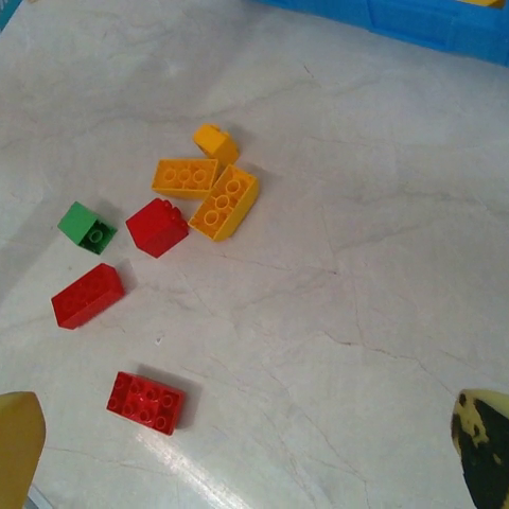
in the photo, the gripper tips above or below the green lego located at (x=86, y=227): below
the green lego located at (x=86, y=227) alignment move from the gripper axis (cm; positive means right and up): [-14.7, -7.6]
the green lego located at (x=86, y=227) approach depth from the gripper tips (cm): 29.3
